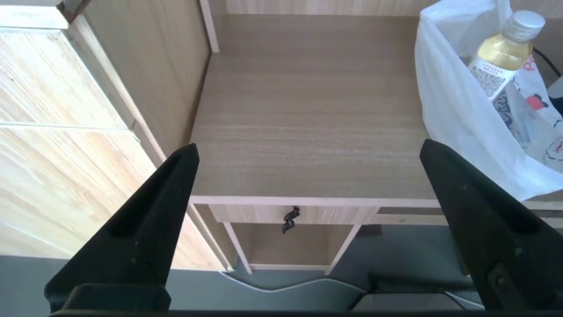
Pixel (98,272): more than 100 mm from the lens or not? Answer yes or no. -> no
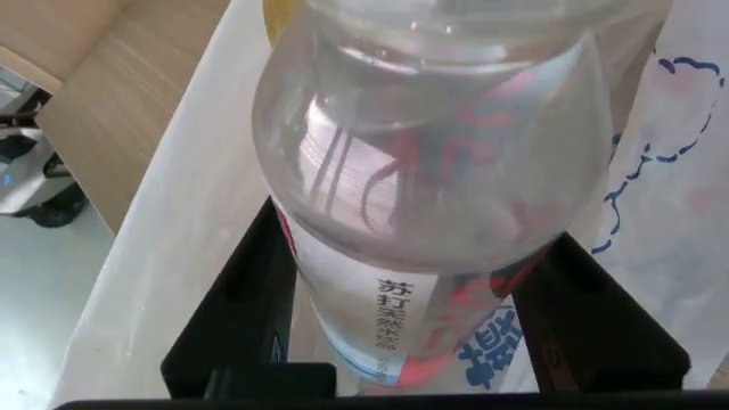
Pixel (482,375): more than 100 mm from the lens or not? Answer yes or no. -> yes
